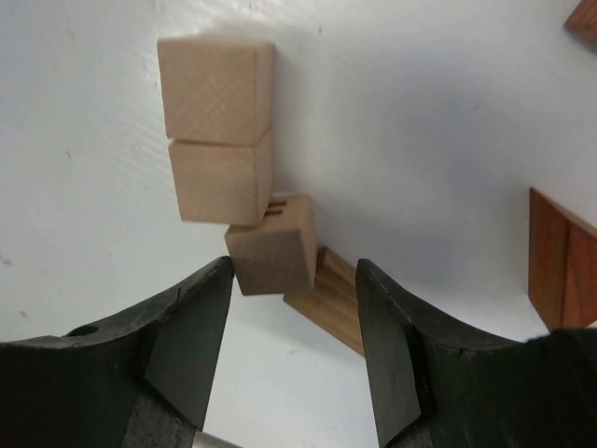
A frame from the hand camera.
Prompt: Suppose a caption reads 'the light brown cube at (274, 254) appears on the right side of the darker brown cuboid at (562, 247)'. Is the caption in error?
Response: Yes.

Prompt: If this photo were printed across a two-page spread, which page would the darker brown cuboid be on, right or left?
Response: Right.

